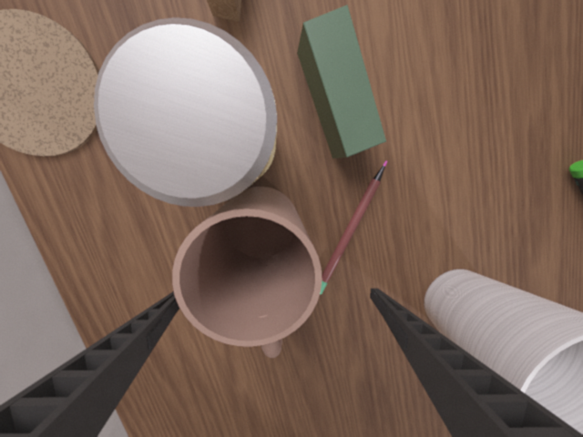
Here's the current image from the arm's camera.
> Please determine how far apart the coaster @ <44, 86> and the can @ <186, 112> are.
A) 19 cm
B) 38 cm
A
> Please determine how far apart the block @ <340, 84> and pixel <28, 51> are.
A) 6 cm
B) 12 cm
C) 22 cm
C
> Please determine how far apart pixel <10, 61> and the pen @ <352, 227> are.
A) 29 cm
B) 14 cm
A
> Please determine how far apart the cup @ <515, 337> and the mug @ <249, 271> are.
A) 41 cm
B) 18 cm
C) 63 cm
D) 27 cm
B
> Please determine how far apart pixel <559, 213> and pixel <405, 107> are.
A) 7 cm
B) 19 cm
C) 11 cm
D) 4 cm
B
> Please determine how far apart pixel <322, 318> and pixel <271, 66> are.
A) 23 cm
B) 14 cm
A
